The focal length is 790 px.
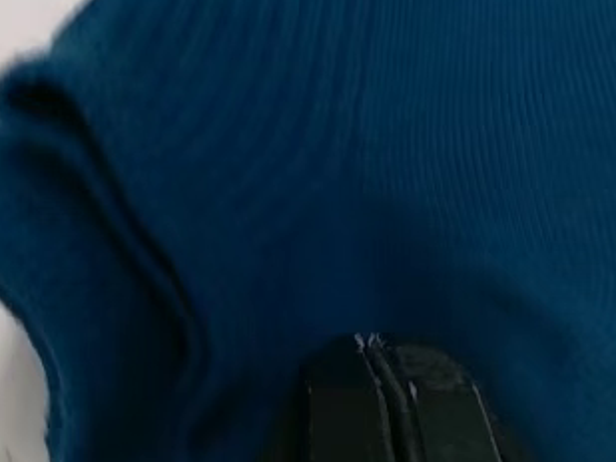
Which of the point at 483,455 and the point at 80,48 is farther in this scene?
the point at 80,48

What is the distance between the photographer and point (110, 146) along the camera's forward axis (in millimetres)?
85

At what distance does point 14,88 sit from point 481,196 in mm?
57

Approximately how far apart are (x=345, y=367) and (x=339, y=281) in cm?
1.9

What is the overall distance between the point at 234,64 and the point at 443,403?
2.12 inches

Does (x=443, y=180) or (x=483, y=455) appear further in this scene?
(x=443, y=180)

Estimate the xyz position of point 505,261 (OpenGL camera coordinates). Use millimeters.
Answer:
(24, -4, -96)

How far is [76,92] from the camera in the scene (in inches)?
3.37

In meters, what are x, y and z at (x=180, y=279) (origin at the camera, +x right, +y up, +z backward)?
(-0.014, -0.005, -0.085)

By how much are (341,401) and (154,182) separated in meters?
0.03

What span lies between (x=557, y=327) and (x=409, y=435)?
0.03 metres

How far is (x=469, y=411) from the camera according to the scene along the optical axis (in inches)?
2.82

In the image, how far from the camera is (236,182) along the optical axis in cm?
9.6

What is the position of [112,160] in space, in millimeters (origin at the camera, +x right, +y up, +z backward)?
(-21, 7, -84)

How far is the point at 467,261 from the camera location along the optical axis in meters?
0.10

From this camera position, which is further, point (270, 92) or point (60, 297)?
point (270, 92)

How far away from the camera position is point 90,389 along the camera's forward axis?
7.5 cm

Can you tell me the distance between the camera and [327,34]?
0.11m

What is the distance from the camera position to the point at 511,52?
0.12m

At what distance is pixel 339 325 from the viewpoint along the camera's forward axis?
3.72 inches

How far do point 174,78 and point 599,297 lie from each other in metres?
0.06
